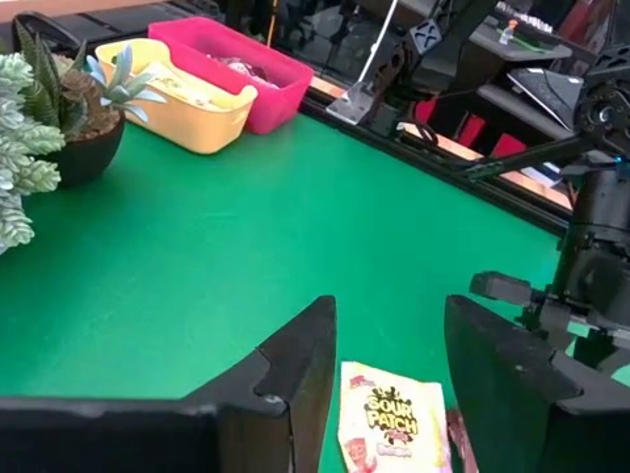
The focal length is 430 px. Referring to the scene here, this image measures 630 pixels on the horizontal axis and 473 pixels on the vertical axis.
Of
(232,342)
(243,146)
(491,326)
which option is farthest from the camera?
(243,146)

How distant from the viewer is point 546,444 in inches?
2.24

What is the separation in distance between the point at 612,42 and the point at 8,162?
44.0 cm

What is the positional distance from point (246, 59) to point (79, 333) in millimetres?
458

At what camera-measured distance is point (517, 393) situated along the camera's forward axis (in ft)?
0.210

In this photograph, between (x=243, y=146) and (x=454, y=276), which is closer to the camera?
(x=454, y=276)

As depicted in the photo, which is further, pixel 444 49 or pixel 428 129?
pixel 428 129

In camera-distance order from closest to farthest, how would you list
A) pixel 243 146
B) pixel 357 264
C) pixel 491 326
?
1. pixel 491 326
2. pixel 357 264
3. pixel 243 146

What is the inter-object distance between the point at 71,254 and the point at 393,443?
0.264 meters

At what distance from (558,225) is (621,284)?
35.0 centimetres

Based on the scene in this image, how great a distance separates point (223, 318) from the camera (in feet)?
1.040

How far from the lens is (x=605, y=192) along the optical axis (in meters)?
0.324

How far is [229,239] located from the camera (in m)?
0.381

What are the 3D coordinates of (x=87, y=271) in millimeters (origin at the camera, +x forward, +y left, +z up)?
(312, 163, -25)

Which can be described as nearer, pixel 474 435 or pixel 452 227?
pixel 474 435

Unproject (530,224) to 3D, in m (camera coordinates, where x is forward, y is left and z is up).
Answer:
(0.598, -0.312, 0.018)

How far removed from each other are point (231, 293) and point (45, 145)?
158mm

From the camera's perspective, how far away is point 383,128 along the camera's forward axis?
0.614 metres

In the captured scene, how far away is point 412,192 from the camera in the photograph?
1.818 feet

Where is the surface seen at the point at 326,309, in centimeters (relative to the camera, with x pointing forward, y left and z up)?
(9.4, -0.3, -1.6)

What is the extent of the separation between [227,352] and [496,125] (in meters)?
0.797

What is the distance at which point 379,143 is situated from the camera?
0.615 metres

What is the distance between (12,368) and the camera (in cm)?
24.7
